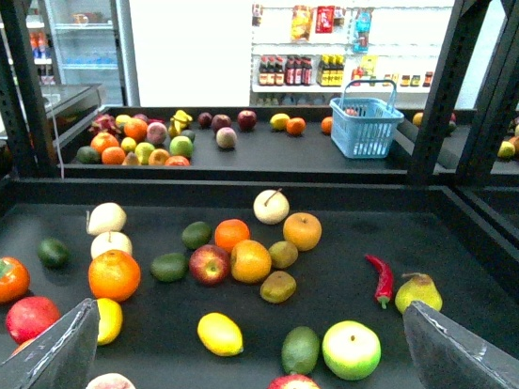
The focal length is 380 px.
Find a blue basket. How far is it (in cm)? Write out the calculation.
Position in the image: (363, 135)
Edge pixels: (333, 119), (403, 119)
Size in pixels = 403 − 333 = 70 px
Physical size ≈ 25.9 cm
Distance from the camera = focal length × physical size ÷ size in pixels = 380 × 25.9 ÷ 70 = 140.6 cm
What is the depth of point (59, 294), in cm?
74.2
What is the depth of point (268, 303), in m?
0.718
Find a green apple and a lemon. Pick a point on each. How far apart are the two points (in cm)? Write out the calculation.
Green apple: at (351, 345), depth ≈ 55.7 cm
Lemon: at (219, 333), depth ≈ 60.4 cm
Gap across the image ≈ 19.7 cm
Depth gap = 60.4 − 55.7 = 4.7 cm
Distance = √(gap across the image² + depth gap²) = √(19.7² + 4.7²) = 20.3 cm
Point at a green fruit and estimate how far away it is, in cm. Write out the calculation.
Position in the image: (300, 350)
Edge pixels: (282, 350), (319, 350)
Size in pixels = 319 − 282 = 37 px
Physical size ≈ 5.6 cm
Distance from the camera = focal length × physical size ÷ size in pixels = 380 × 5.6 ÷ 37 = 57.5 cm
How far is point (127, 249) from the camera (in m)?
0.786
